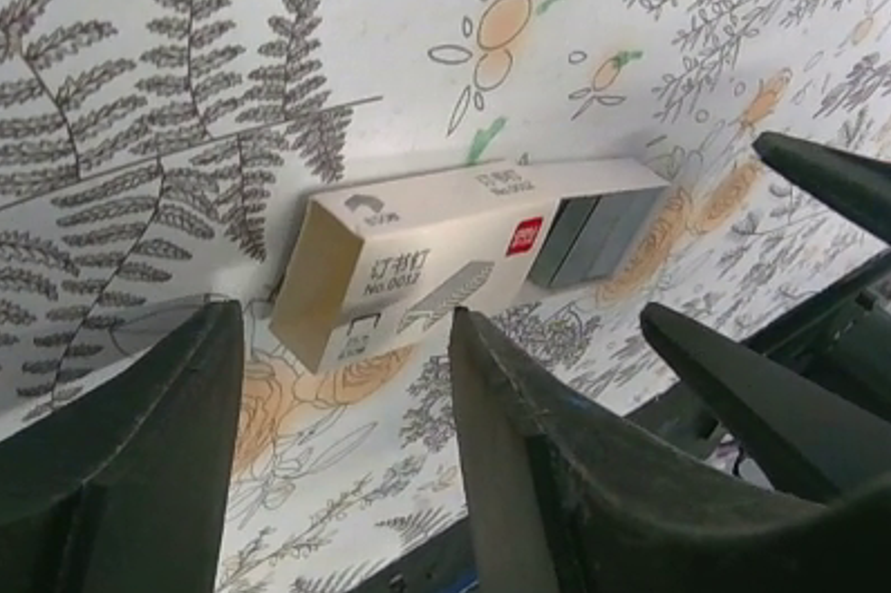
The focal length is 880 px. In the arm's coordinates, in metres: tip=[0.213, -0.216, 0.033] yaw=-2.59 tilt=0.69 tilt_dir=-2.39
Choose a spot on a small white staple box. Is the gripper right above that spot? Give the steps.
Small white staple box: at (428, 247)
Going straight down, the gripper lands at: (338, 319)
Error right in the image ≈ 0.019 m
Error up in the image ≈ 0.007 m
Image right, in the arm's axes = (cos(yaw), sin(yaw)) = (cos(-2.59), sin(-2.59)) = (-0.852, -0.524)
Image up, in the arm's axes = (-sin(yaw), cos(yaw)) = (0.524, -0.852)
Move = error right · image right + error up · image up = 0.019 · (-0.852, -0.524) + 0.007 · (0.524, -0.852) = (-0.013, -0.016) m
Target = tip + move = (0.213, -0.216) + (-0.013, -0.016) = (0.200, -0.232) m
Distance to move = √((-0.013)² + (-0.016)²) = 0.021 m
Lined up (within 0.02 m)? 0.021 ≥ 0.02, so no
